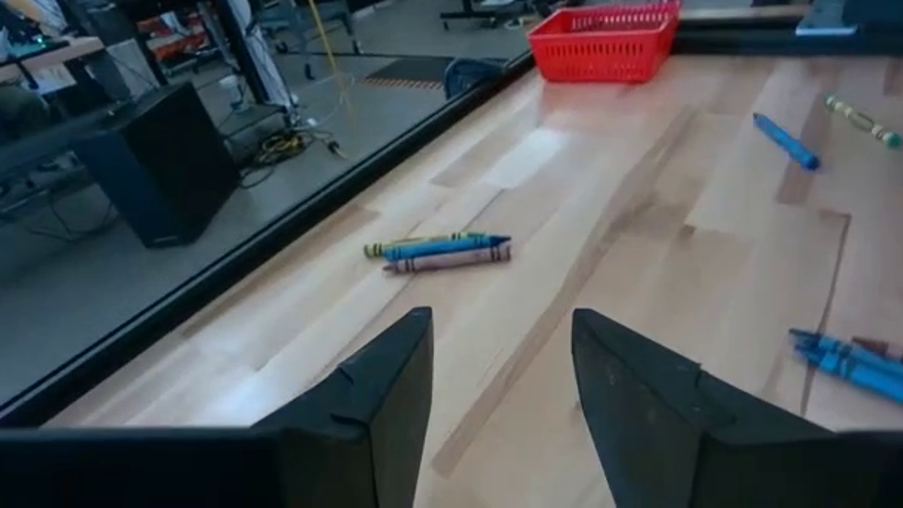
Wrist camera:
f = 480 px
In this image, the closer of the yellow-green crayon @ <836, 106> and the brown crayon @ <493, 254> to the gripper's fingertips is the brown crayon.
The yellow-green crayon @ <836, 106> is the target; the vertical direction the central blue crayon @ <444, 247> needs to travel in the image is up.
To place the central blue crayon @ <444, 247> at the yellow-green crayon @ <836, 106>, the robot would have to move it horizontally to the right in the image.
